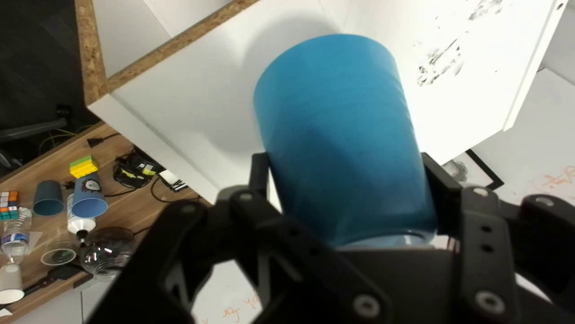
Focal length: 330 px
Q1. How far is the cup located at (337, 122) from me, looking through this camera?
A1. 13.2 centimeters.

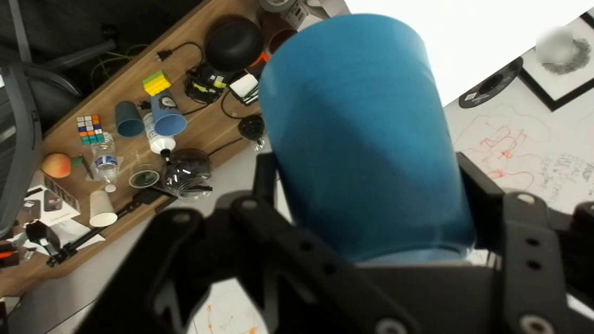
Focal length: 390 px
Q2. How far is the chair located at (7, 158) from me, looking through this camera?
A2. 87.3 centimeters.

